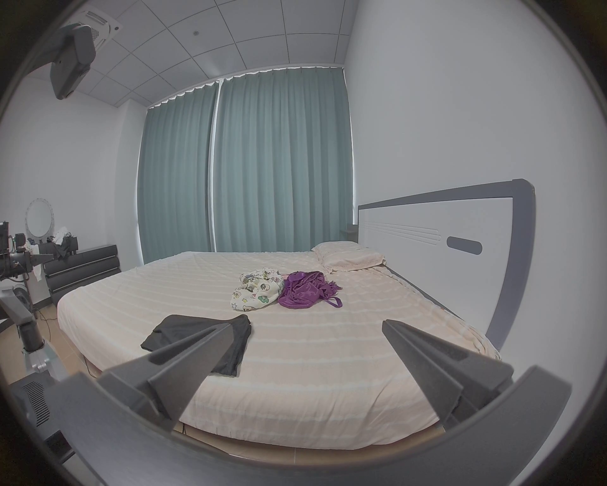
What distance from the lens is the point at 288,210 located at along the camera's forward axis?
6.339 feet

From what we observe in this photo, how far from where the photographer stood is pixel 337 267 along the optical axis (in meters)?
1.026

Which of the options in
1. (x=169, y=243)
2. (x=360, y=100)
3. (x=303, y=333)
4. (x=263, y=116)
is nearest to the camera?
(x=303, y=333)

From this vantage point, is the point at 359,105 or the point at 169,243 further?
the point at 169,243

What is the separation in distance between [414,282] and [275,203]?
1650mm

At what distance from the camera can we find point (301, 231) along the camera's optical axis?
1.977 meters

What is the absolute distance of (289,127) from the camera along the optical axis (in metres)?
1.764

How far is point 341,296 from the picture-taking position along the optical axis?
699 millimetres

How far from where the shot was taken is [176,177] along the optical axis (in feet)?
6.184

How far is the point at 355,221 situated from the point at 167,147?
9.544ft

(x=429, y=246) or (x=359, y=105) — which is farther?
(x=359, y=105)

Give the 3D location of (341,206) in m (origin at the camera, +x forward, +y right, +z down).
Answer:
(1.944, 0.474, -0.449)

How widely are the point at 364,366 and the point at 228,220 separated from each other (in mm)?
2055

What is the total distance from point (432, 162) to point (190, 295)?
1259 millimetres

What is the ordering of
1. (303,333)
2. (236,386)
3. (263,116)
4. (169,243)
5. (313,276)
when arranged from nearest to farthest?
(236,386)
(303,333)
(313,276)
(263,116)
(169,243)

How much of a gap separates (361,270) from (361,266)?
0.98 inches

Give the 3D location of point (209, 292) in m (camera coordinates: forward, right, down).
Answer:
(0.743, -0.471, 0.246)

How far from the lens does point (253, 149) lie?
1.818 metres

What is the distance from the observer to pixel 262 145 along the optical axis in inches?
71.17

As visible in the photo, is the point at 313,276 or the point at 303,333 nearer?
the point at 303,333

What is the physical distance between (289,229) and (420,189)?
1.506m

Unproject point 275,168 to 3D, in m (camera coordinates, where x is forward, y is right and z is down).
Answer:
(1.851, -0.334, -0.902)

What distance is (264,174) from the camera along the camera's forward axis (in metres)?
1.864
